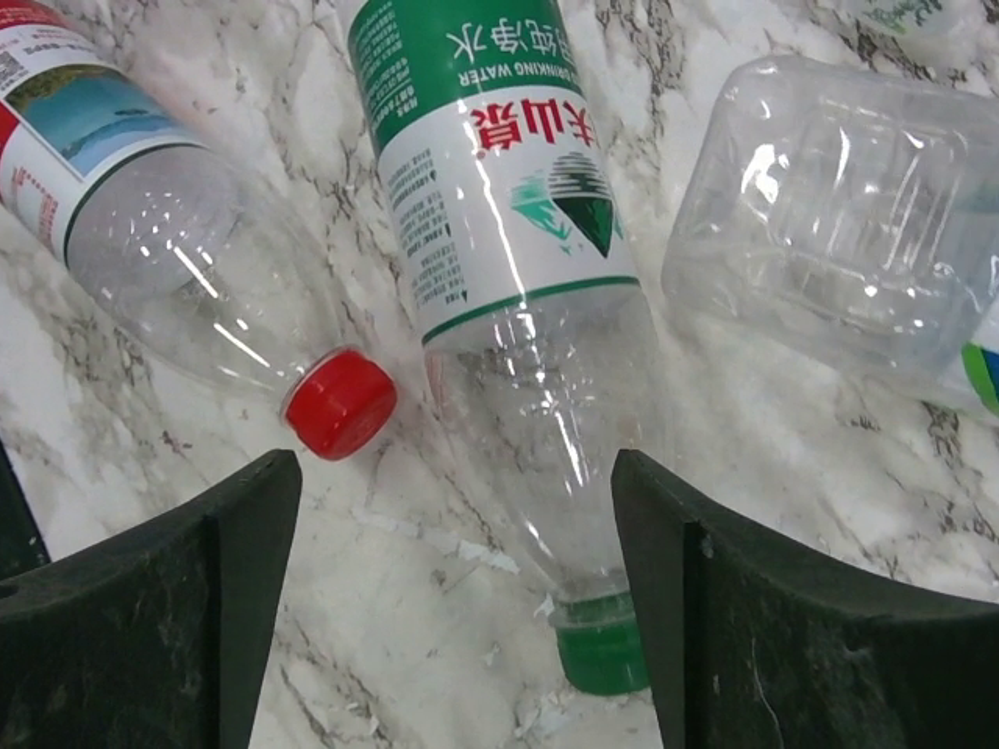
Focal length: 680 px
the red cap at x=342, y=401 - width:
0.03 meters
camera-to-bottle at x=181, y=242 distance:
0.21 meters
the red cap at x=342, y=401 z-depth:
0.19 meters
